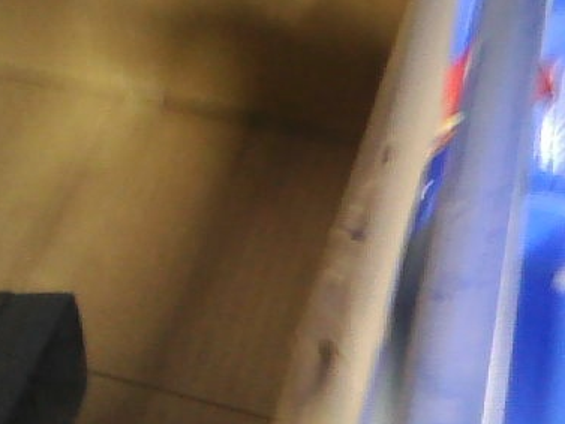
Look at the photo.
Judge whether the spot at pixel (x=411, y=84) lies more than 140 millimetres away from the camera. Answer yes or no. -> Yes.
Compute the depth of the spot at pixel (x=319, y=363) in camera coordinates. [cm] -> 18.2 centimetres.
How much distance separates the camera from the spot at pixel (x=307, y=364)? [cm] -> 18.3 centimetres.
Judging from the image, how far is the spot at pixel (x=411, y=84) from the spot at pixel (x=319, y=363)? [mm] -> 108 millimetres.
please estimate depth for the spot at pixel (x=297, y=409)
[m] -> 0.175 metres.
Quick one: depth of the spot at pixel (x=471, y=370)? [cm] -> 24.7 centimetres.
